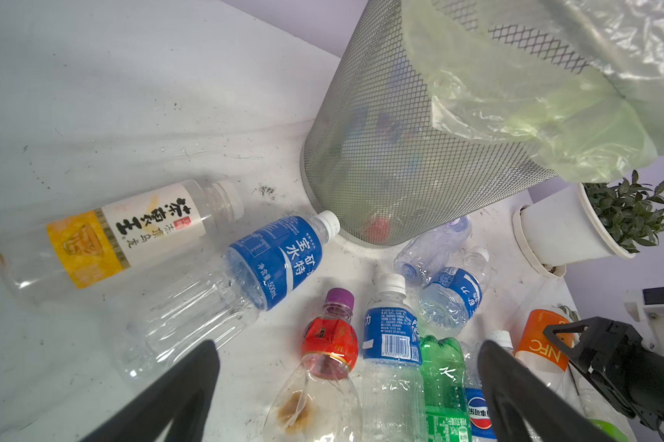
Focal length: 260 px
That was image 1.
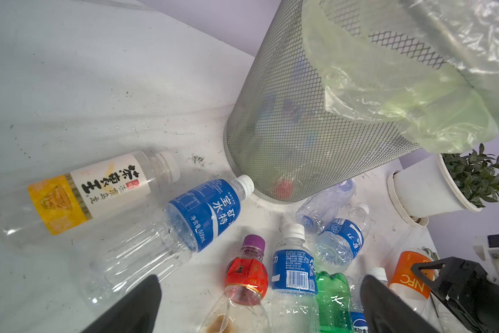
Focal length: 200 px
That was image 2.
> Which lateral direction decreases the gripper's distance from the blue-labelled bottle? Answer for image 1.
left
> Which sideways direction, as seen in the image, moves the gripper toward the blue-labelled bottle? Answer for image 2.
left
